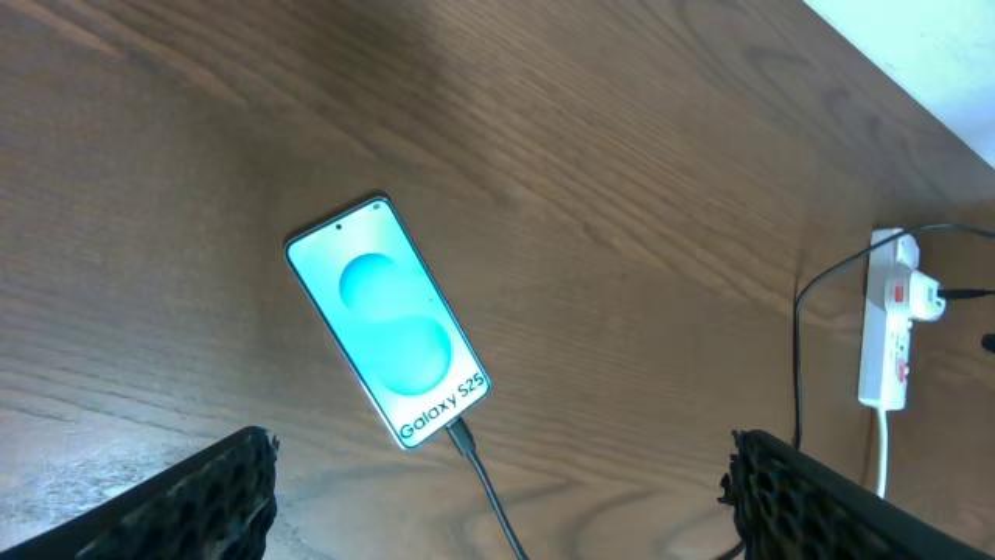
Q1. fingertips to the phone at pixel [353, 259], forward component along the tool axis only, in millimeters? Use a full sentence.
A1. The gripper's remaining advance to be level with the phone at pixel [353, 259] is 202 mm.

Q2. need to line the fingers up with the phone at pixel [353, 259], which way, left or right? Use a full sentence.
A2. To grasp the phone at pixel [353, 259], the jaws have to slide left.

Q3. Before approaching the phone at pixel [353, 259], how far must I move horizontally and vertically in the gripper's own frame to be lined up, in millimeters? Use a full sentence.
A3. The alignment correction needed for the phone at pixel [353, 259] in the end effector's frame is 87 mm to the left and 47 mm down.

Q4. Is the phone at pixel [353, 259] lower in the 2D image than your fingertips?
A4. No.

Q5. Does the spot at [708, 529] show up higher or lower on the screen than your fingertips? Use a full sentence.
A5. The spot at [708, 529] is lower in the image.

